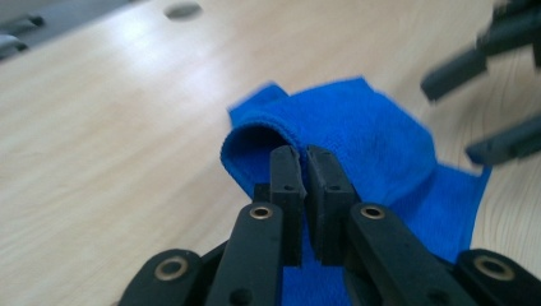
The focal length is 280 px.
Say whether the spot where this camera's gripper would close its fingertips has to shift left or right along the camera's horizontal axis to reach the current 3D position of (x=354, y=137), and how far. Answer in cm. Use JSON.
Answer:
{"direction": "right", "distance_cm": 3.2}

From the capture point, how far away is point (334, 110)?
15.6 centimetres

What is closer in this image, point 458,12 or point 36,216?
point 36,216

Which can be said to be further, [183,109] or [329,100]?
[183,109]

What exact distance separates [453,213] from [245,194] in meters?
0.132

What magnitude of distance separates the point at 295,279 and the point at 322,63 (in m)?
0.214

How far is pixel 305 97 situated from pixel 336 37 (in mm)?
185

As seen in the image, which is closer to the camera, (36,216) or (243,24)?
(36,216)

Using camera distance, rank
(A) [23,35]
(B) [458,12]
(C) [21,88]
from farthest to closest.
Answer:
(A) [23,35], (B) [458,12], (C) [21,88]

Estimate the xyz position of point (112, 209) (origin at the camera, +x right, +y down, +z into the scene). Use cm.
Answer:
(-10.9, 3.9, 18.9)

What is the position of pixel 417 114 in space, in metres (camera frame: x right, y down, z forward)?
(0.122, -0.033, 0.229)

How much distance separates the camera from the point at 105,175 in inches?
8.21

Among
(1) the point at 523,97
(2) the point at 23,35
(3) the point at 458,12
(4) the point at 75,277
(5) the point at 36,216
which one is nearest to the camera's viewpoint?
(4) the point at 75,277

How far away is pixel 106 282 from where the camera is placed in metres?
0.159

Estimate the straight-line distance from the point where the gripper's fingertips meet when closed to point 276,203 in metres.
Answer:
0.036

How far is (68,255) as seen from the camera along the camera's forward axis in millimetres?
171

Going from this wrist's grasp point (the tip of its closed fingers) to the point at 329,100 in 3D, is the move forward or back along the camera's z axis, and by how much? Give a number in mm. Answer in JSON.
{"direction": "forward", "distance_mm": 49}

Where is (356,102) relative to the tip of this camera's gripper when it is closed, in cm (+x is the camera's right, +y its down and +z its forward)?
(4.1, -3.7, 4.9)

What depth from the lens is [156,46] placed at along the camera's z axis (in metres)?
0.323

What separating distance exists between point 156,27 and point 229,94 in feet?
0.591

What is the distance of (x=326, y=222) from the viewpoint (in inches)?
3.10

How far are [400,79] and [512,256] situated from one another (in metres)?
0.165

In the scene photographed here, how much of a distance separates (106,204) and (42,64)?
9.28 inches

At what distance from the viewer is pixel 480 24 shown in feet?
1.022

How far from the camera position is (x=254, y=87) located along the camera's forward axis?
0.264 metres

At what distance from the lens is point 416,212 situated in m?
0.170

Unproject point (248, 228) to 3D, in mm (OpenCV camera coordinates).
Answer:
(-5, 18, 65)
